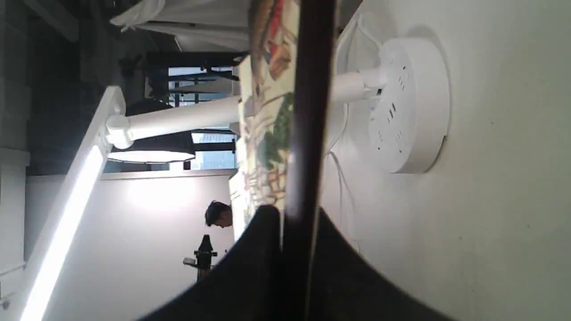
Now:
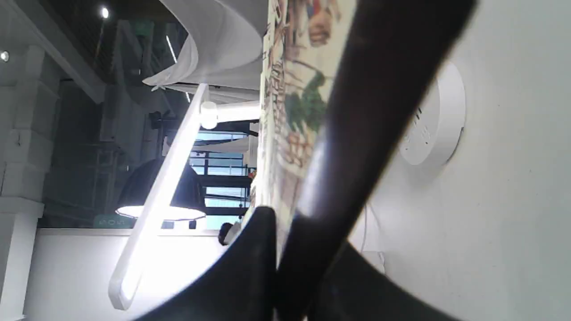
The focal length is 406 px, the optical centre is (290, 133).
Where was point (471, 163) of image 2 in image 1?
[454, 185]
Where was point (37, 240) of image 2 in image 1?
[28, 188]
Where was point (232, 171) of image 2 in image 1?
hidden
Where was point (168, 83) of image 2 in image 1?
[138, 22]
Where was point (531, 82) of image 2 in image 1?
[540, 107]
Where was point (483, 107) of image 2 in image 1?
[471, 118]
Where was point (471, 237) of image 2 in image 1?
[451, 274]
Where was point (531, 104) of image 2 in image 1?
[537, 138]
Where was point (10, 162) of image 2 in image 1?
out of view
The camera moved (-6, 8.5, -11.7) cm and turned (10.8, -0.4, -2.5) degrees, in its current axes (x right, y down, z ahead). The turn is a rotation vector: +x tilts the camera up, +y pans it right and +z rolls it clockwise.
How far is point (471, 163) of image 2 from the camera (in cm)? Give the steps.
In image 1: (454, 185)
Lens distortion: small
Corrected for the turn = (454, 185) rotated by (-10.8, 0.4, 2.5) degrees = (461, 274)
Disparity in y = 274 - 163 = 111 px
Pixels from centre = 274 - 133 = 141 px
Depth = (focal length * move down - pixels from centre * move ahead) / disparity = (406 * 8.5 - 141 * (-11.7)) / 111 = (3451 - (-1649.7)) / 111 = 5100.7 / 111 = 46.0 cm
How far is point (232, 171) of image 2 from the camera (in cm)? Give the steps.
In image 1: hidden, so can't triangulate
Depth ~ 533.3 cm
